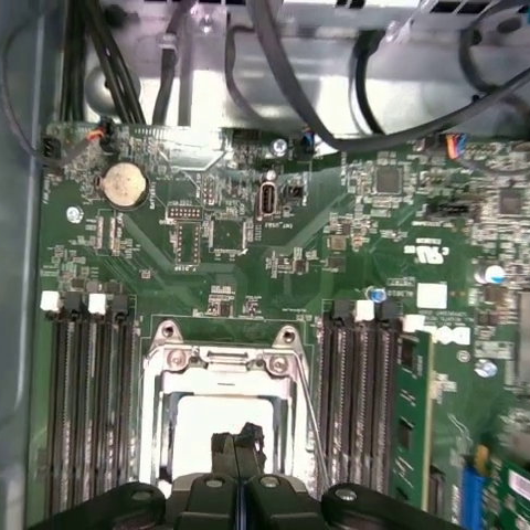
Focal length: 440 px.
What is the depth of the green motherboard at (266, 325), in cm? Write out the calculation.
Real span: about 22.8 cm
Opposite edges: (37, 324), (520, 328)
Apparent span = sqrt((520 - 37)^2 + (328 - 324)^2) = 483 px
Depth = focal length * real span / apparent span = 440 * 22.8 / 483 = 20.8 cm
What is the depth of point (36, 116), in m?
0.202
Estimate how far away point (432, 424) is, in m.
0.205
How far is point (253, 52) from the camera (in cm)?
22.3
